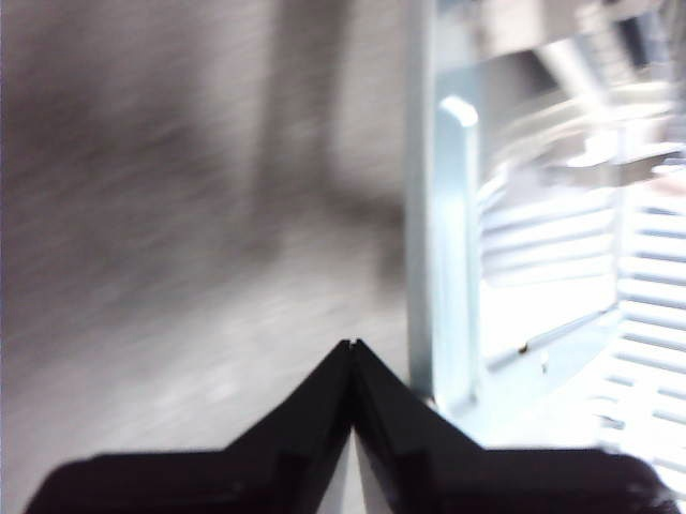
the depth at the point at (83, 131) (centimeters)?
10.5 cm.
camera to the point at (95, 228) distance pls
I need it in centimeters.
11.1 cm.
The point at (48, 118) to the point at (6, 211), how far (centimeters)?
2.1 cm.
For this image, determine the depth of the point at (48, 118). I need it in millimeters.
99 mm.
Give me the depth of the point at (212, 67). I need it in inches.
5.0 in.
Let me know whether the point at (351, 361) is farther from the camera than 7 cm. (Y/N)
Y.
